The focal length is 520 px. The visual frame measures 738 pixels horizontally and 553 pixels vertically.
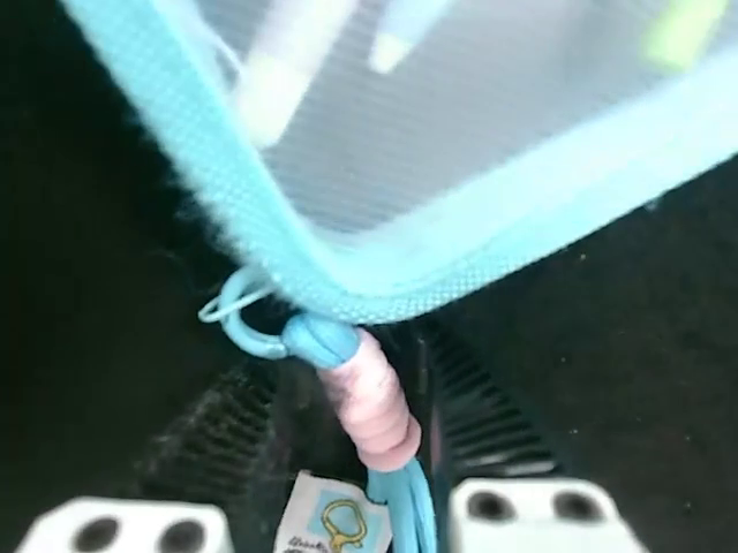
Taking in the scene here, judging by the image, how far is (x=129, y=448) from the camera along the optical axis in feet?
0.405

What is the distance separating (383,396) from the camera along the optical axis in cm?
10.7

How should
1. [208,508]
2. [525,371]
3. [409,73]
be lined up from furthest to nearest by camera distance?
[525,371] > [409,73] > [208,508]

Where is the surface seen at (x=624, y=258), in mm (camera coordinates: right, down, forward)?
(61, -3, 123)

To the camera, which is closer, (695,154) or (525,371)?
(695,154)

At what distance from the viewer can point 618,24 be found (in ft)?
0.339

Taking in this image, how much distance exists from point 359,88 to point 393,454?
7.5 cm

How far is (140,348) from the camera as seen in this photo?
116 mm

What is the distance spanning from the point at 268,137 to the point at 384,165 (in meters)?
0.024

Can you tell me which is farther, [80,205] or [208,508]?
[80,205]

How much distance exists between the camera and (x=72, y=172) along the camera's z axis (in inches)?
4.03

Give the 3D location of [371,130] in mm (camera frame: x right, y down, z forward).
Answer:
(2, -27, 104)

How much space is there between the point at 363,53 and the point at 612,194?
5.3cm

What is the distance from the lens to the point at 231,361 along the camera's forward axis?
0.120 meters

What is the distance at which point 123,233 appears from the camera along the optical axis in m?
0.107

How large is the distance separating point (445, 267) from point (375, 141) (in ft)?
0.095

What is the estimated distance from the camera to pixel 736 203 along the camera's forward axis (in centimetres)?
12.2

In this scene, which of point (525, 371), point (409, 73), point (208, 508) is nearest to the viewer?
point (208, 508)

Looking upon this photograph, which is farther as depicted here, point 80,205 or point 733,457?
point 733,457

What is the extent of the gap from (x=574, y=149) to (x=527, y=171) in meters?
0.010

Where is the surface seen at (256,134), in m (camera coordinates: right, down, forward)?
(-0.020, -0.026, 0.100)

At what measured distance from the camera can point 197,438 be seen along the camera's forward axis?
92 millimetres

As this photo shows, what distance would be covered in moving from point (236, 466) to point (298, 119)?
64 mm
